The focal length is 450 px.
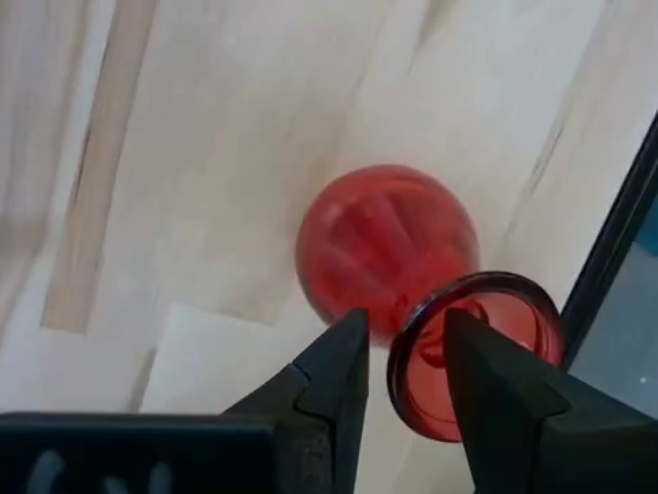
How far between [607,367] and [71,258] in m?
1.551

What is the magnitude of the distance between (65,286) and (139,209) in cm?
4.3

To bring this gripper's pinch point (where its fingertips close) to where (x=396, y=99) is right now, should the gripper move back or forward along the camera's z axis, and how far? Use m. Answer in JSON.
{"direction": "forward", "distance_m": 0.073}

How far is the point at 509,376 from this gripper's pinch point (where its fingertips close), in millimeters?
41

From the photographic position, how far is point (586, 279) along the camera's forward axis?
0.724 feet

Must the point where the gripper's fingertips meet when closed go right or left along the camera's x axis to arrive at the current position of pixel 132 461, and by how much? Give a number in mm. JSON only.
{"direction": "left", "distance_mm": 36}

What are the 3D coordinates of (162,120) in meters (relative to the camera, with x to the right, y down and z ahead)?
(-0.061, -0.047, 0.171)

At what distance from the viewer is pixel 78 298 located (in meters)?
0.186

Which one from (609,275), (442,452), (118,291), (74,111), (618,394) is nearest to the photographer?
(74,111)

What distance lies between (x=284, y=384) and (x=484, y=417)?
37 millimetres

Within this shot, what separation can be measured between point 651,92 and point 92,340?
0.902 ft

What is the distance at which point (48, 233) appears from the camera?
0.177m

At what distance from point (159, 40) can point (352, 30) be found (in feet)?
0.231

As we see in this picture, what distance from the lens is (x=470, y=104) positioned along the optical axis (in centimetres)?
18.6

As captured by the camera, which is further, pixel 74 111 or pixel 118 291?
pixel 118 291

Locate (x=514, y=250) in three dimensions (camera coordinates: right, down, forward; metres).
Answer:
(0.091, 0.002, 0.210)

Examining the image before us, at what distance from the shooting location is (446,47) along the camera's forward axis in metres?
0.178

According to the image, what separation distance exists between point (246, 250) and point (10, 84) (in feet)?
0.320

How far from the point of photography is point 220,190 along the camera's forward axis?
0.596ft

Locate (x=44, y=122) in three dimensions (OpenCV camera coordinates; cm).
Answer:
(-10.0, -4.4, 16.6)

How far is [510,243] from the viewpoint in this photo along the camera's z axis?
0.209 m

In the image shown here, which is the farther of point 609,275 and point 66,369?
point 609,275

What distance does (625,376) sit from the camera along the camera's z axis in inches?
52.80

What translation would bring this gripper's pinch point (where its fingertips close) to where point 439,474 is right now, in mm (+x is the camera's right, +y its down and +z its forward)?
(42, 109, 136)

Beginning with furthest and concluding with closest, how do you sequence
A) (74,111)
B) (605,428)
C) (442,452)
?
(442,452), (74,111), (605,428)

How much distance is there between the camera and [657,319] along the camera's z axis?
1.299 m
